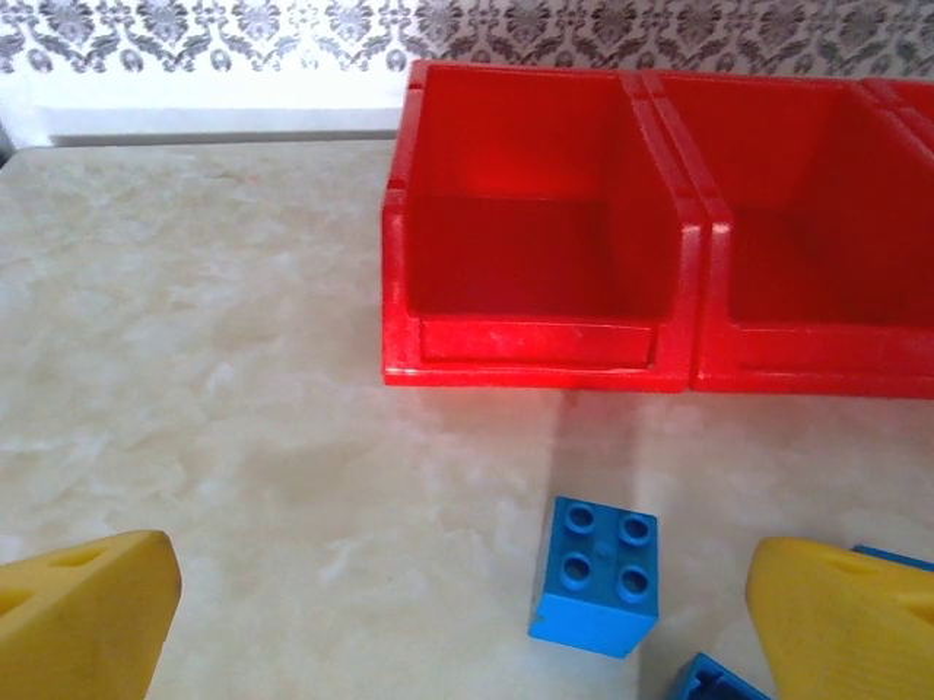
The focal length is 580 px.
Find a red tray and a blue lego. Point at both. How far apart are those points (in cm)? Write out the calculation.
Red tray: pixel (543, 215), depth: about 34.7 cm
Blue lego: pixel (599, 562), depth: about 16.3 cm
Offset across the image: about 14.4 cm
Depth offset = 34.7 - 16.3 = 18.4 cm
Total distance = sqrt(offset across the image^2 + depth offset^2) = sqrt(14.4^2 + 18.4^2) = 23.4 cm
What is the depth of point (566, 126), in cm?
32.1
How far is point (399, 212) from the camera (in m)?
0.211
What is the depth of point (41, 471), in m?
0.223
